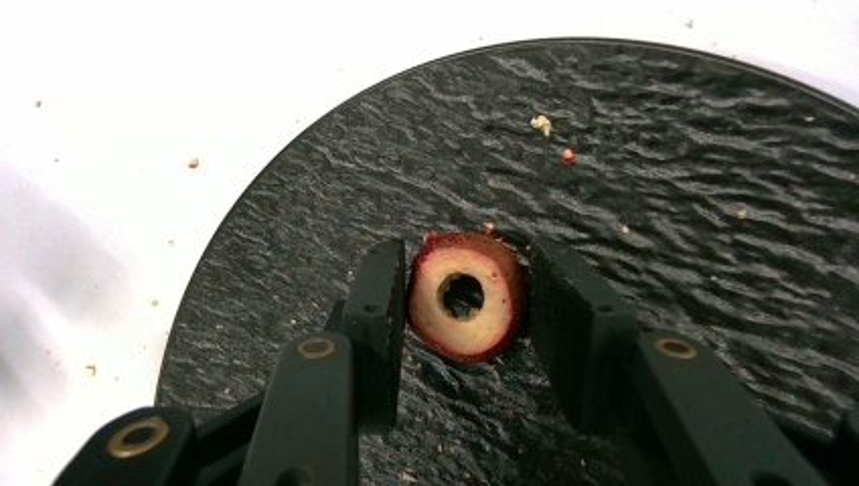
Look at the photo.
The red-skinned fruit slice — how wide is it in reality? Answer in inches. 0.9
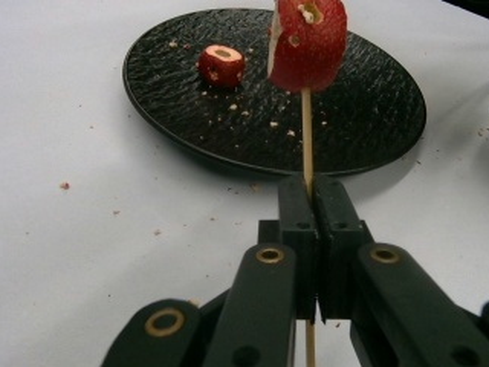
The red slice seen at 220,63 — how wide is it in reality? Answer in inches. 1.2
